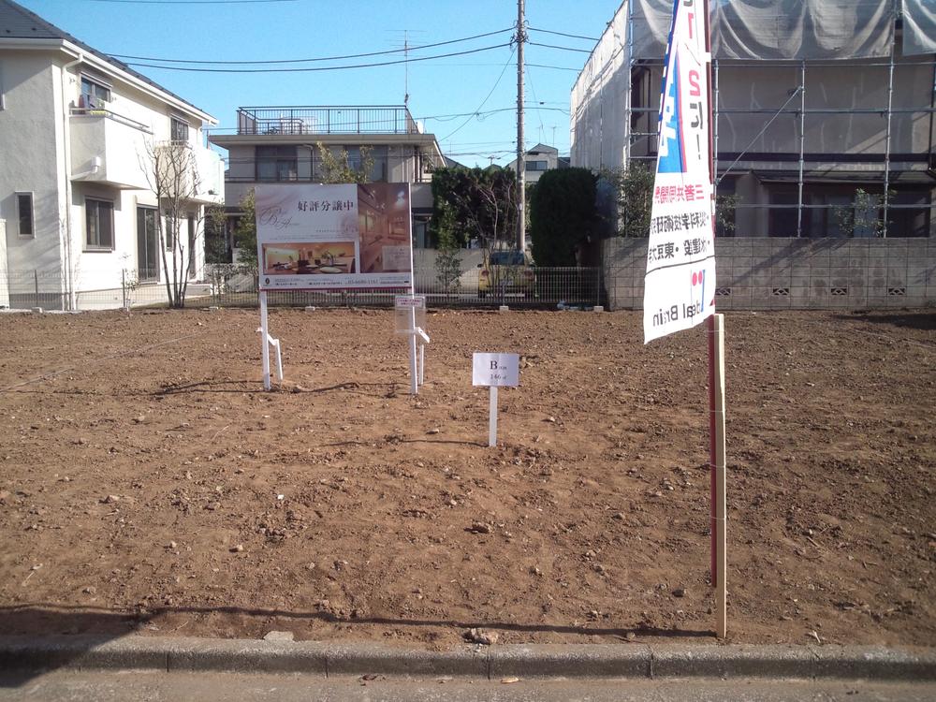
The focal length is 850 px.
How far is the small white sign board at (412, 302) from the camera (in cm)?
982.8
